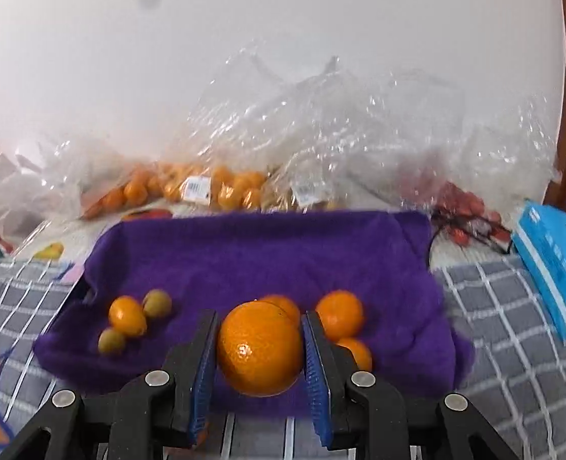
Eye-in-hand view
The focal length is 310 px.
Is the dimpled orange @ column 261, row 354 at a shallower depth than the purple cloth @ column 254, row 250? (yes/no) Answer: Yes.
how far between the purple cloth @ column 254, row 250 and the dimpled orange @ column 261, row 354
(in mm) Answer in a sentence. Answer: The distance is about 252 mm.
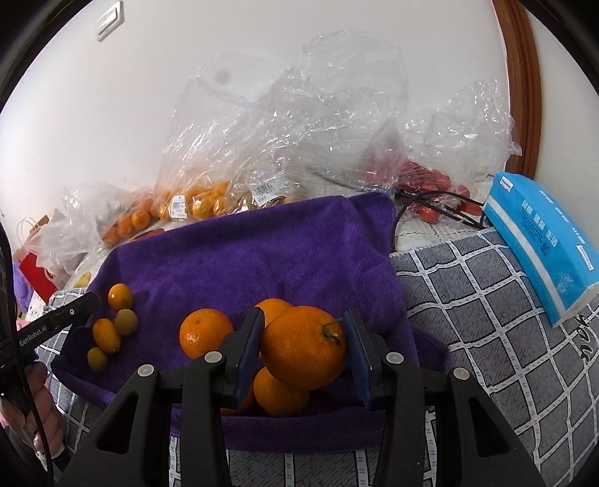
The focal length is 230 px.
Is pixel column 116, row 214 at a shallower depth than the large orange @ column 303, row 345? (yes/no) Answer: No.
how far between the large orange @ column 303, row 345 and pixel column 243, row 298
(in mm) Answer in a sentence. Answer: The distance is about 113 mm.
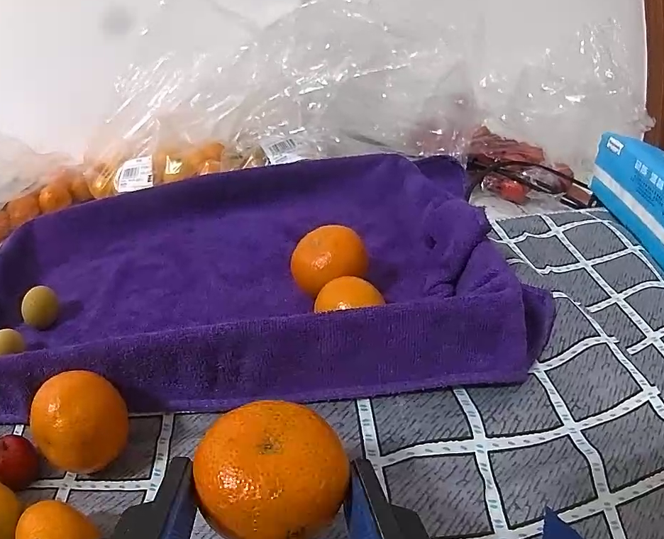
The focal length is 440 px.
Is pixel column 450, row 36 at a shallower depth than the round mandarin @ column 270, row 476? (yes/no) Answer: No.
how far between the purple tray @ column 191, row 359 and the round mandarin @ column 270, row 476
(in mm) Answer in a sentence. Answer: The distance is about 85 mm.
